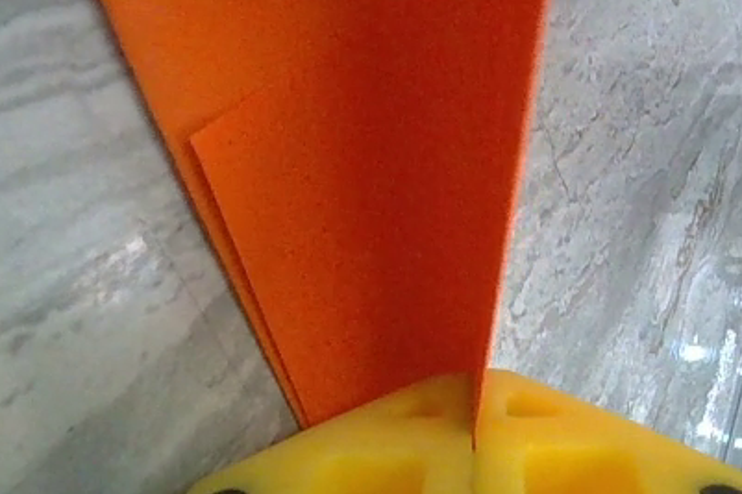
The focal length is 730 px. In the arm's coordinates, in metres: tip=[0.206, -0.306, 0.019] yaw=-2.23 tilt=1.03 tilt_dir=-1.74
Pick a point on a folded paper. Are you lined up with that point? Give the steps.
Folded paper: at (337, 28)
Going straight down, the gripper lands at: (409, 397)
Error right in the image ≈ -0.022 m
Error up in the image ≈ 0.046 m
Image right, in the arm's axes = (cos(yaw), sin(yaw)) = (cos(-2.23), sin(-2.23)) = (-0.612, -0.790)
Image up, in the arm's axes = (-sin(yaw), cos(yaw)) = (0.790, -0.612)
Move = error right × image right + error up × image up = -0.022 × (-0.612, -0.790) + 0.046 × (0.790, -0.612) = (0.050, -0.011) m
Target = tip + move = (0.206, -0.306) + (0.050, -0.011) = (0.256, -0.317) m
Distance to move = √(0.050² + (-0.011)²) = 0.051 m
Lined up (within 0.02 m)? 0.051 ≥ 0.02, so no
